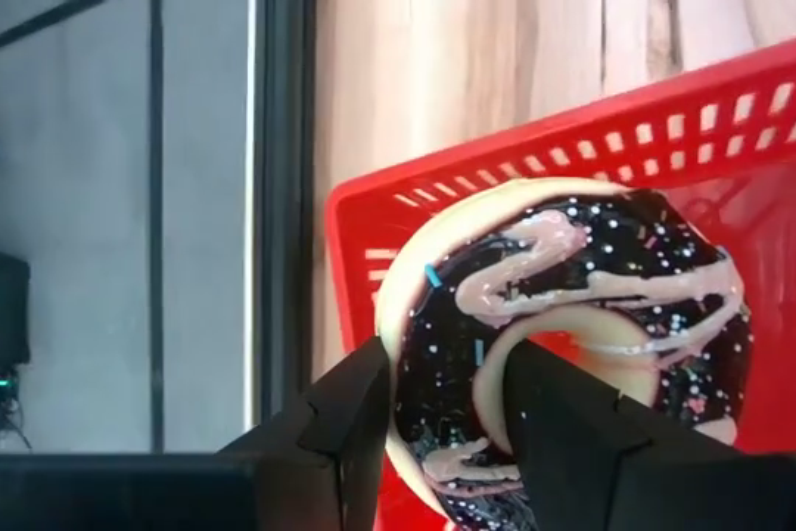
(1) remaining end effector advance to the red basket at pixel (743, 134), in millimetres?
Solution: ~36 mm
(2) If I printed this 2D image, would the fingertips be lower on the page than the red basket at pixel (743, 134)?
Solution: yes
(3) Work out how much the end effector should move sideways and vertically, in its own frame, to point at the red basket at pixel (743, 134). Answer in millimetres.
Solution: right 81 mm and up 46 mm
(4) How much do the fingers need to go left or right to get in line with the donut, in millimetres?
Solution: right 21 mm
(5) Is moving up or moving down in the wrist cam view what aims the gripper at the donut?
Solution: up
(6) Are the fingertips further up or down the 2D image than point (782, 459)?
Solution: up
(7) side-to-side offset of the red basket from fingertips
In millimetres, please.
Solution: right 81 mm
